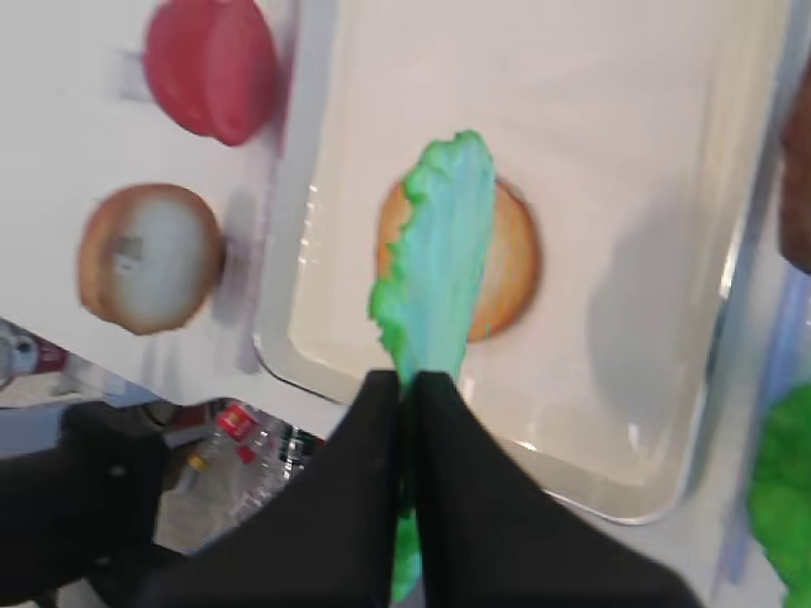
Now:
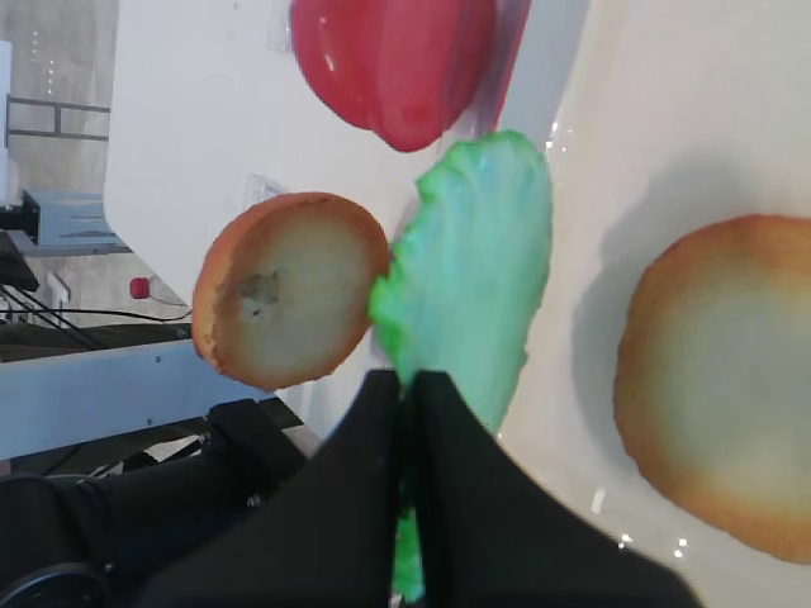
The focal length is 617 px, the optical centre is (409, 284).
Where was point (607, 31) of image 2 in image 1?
[344, 73]
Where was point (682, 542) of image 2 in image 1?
hidden
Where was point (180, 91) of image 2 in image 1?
[7, 146]
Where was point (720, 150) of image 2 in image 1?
[410, 132]
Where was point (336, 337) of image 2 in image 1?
[185, 292]
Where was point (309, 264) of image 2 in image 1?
[162, 234]
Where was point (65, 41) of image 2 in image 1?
out of view
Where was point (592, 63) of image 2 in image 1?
[339, 93]
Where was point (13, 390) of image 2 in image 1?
out of view
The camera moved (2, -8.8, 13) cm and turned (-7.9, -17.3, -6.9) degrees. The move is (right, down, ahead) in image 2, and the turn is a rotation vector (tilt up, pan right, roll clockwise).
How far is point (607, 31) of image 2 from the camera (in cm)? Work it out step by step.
Same point in image 1: (344, 73)
Lens distortion: small
Without the rotation = (344, 73) rotated by (7.9, 17.3, 6.9) degrees = (568, -29)
Disparity in y = -29 - 31 = -60 px
Pixels from centre = -29 - 284 = -313 px
Depth = (focal length × move down - pixels from centre × move ahead) / disparity = (617 × (-8.8) - (-313) × 13) / (-60) = (-5429.6 - (-4069)) / (-60) = -1360.6 / (-60) = 22.7 cm
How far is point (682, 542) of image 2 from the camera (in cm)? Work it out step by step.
Same point in image 1: hidden, so can't triangulate
Estimated depth ≈ 21.7 cm
